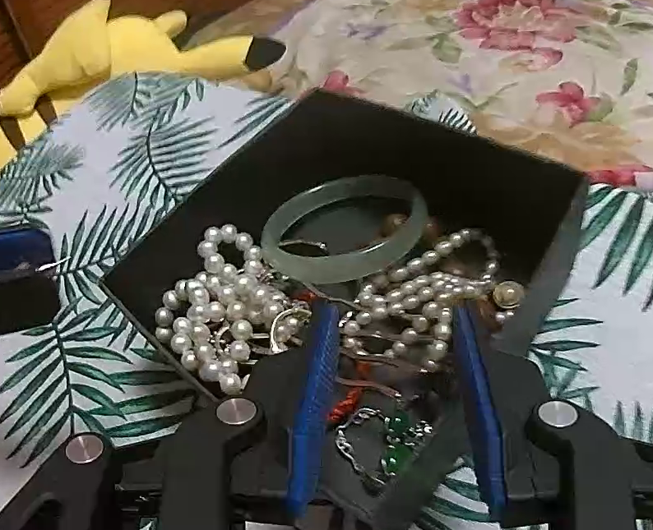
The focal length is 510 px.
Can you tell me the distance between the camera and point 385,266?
7.38 inches

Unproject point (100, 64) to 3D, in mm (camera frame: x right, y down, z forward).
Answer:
(-321, -262, 613)

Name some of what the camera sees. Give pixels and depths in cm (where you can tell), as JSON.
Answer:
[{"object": "black jewelry box", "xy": [514, 172], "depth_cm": 16.9}, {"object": "floral bedspread", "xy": [563, 66], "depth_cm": 74.2}, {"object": "green bangle", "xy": [345, 226]}, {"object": "yellow plush toy", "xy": [102, 57], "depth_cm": 61.4}]

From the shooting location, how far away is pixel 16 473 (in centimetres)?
19.7

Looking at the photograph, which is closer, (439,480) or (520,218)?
(439,480)

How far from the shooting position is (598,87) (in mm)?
692

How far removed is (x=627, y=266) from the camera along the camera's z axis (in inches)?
7.34

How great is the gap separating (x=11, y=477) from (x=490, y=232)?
25.1 cm

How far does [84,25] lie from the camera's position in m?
0.608

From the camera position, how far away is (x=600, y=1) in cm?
86.4

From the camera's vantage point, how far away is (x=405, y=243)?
0.191m

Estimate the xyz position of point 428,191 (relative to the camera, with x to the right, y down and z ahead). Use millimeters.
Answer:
(42, -30, 207)

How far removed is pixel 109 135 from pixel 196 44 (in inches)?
25.13

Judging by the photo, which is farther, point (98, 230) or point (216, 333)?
point (98, 230)

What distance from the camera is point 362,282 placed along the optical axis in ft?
0.625

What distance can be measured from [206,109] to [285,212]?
0.149m

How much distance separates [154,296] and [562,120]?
2.129ft

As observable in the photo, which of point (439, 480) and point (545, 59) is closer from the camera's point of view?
point (439, 480)
